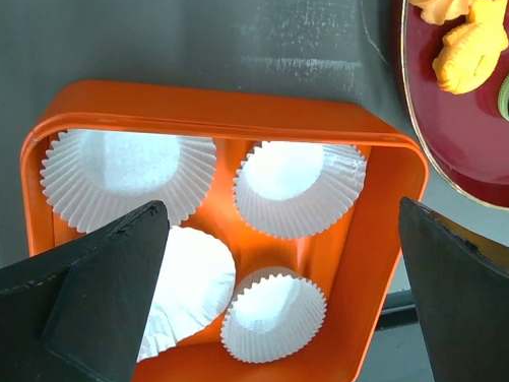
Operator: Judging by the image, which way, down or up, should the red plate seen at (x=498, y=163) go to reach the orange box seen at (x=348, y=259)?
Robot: Down
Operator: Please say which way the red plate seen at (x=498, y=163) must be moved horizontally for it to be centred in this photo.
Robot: Left
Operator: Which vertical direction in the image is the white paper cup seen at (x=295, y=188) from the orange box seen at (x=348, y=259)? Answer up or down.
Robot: Up
